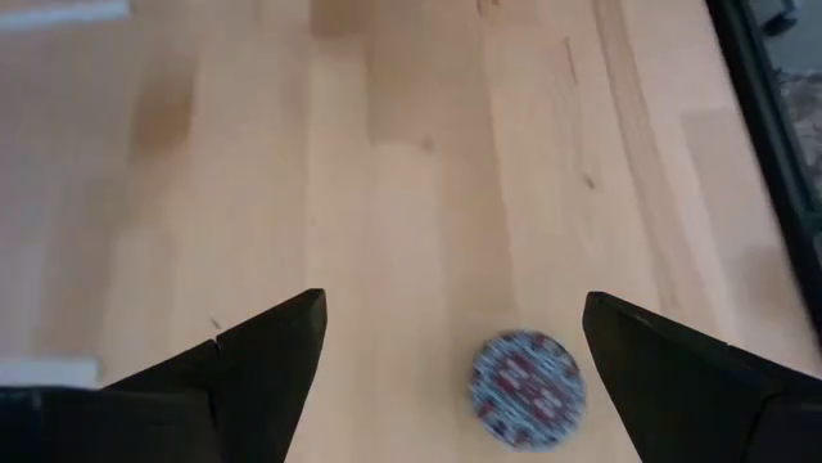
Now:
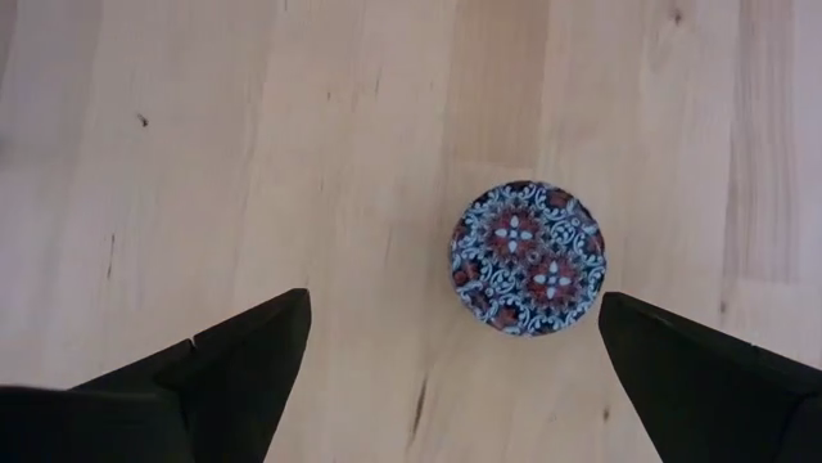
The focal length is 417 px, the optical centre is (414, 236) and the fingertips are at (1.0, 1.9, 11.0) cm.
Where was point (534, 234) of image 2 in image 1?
[529, 372]
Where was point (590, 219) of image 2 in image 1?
[565, 352]
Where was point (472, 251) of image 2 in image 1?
[486, 391]
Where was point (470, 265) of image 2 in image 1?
[487, 401]
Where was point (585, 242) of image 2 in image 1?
[565, 371]
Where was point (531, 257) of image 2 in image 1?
[530, 389]
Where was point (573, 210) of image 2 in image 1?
[551, 348]
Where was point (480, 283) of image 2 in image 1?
[498, 415]
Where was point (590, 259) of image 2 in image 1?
[571, 383]
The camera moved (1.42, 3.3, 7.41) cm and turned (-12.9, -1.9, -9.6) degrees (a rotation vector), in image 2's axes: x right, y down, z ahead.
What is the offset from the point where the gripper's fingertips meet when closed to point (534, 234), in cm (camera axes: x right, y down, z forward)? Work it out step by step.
In image 1: (529, 372)
Lens distortion: small
Without the rotation = (529, 372) rotated by (12.9, 1.9, 9.6) degrees = (522, 292)
Disparity in y = 292 - 234 = 58 px
Pixels from centre = 292 - 236 = 56 px
Depth = (focal length × move down - pixels from centre × move ahead) / disparity = (417 × 3.3 - 56 × 7.41) / 58 = (1376.1 - 414.96) / 58 = 961.14 / 58 = 16.6 cm
Right of the camera = (x - centre x) × depth / focal length = (534 - 414) × 16.6 / 417 = 4.8 cm
Down from the camera = (y - centre y) × depth / focal length = (234 - 236) × 16.6 / 417 = -0.1 cm
From the fingertips = (right, down, depth) - fingertips = (4.8, -0.1, 16.6) - (1.0, 1.9, 11.0) = (3.8, -2.0, 5.6) cm
Between the fingers? no
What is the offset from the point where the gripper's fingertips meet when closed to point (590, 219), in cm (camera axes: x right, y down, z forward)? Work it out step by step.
In image 1: (565, 352)
Lens distortion: small
Without the rotation = (565, 352) rotated by (12.9, 1.9, 9.6) degrees = (561, 280)
Disparity in y = 280 - 219 = 61 px
Pixels from centre = 280 - 236 = 44 px
Depth = (focal length × move down - pixels from centre × move ahead) / disparity = (417 × 3.3 - 44 × 7.41) / 61 = (1376.1 - 326.04) / 61 = 1050.06 / 61 = 17.2 cm
Right of the camera = (x - centre x) × depth / focal length = (590 - 414) × 17.2 / 417 = 7.3 cm
Down from the camera = (y - centre y) × depth / focal length = (219 - 236) × 17.2 / 417 = -0.7 cm
From the fingertips = (right, down, depth) - fingertips = (7.3, -0.7, 17.2) - (1.0, 1.9, 11.0) = (6.3, -2.6, 6.2) cm
Between the fingers? no
